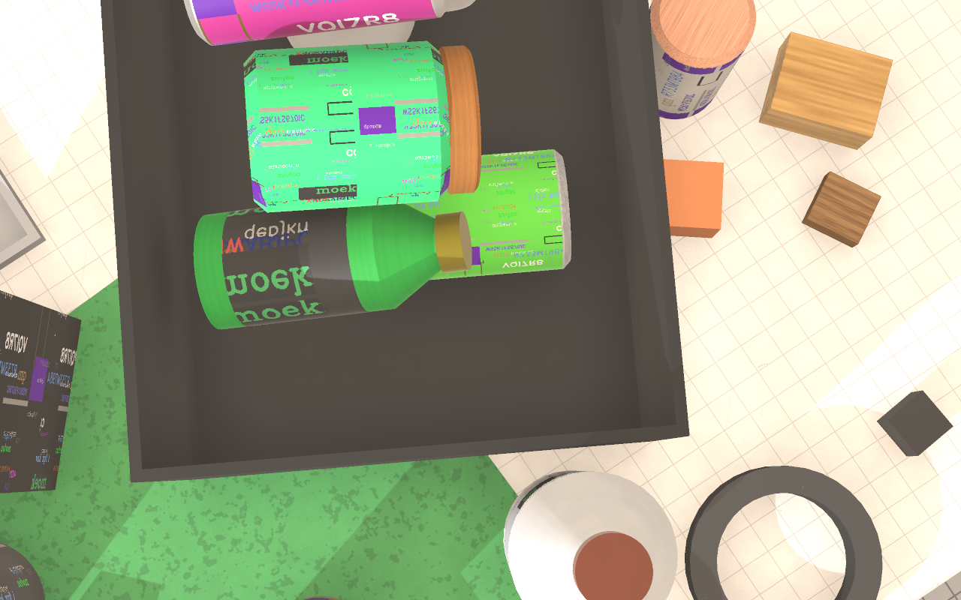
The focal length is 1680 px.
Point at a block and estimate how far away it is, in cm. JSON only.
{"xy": [841, 209], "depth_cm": 94.8}
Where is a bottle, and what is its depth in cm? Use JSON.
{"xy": [320, 261], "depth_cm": 83.7}
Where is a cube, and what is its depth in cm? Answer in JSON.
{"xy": [694, 197], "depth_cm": 92.9}
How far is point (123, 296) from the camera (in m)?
0.788
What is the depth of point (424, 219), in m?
0.850
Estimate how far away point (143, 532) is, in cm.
94.6
